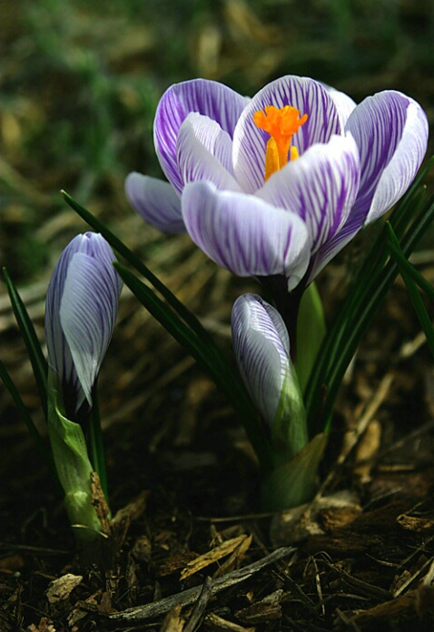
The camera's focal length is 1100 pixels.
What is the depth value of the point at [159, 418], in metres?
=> 0.327
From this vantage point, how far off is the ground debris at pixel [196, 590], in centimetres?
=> 25.1
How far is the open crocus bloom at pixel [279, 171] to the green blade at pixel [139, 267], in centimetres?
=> 4.6
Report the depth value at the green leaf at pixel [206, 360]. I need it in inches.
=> 10.0
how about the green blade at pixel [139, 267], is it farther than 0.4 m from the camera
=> No.
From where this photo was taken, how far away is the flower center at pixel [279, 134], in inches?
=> 9.4
